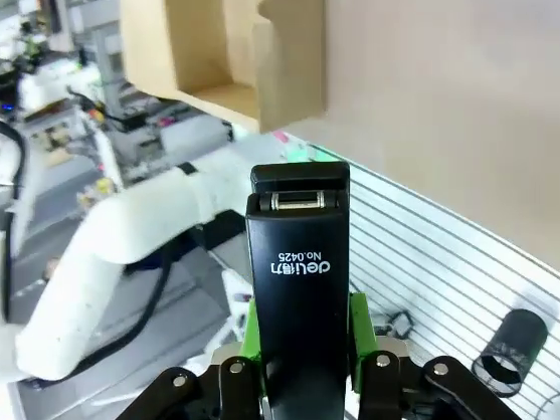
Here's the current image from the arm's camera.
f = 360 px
Comparing the spot at column 504, row 248 and the spot at column 120, row 369, the smaller distance from the camera belongs to the spot at column 504, row 248.
Looking at the spot at column 159, row 78 and the spot at column 188, row 317, the one further back is the spot at column 188, row 317.
Along the camera's viewing axis, the spot at column 126, row 51 is 21.3 inches out.
